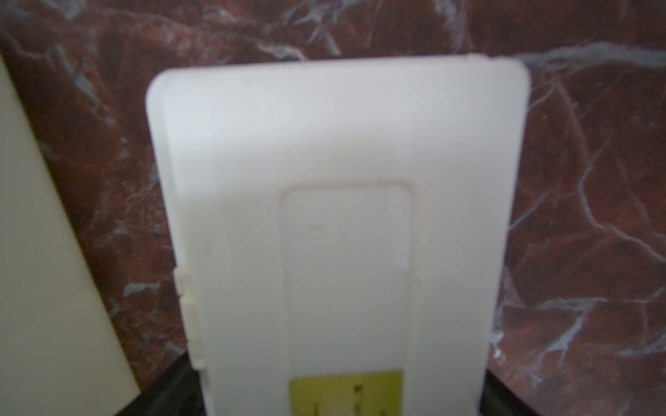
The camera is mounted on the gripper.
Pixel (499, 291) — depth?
About 98 mm.
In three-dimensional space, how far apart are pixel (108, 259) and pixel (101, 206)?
About 19 mm.
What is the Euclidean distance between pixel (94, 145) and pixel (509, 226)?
About 154 mm.
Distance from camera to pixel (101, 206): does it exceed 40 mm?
Yep.
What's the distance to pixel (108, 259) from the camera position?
About 88 mm.
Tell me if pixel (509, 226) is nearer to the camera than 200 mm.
Yep.
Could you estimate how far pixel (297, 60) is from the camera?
About 77 mm.
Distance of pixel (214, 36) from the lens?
About 74 mm.
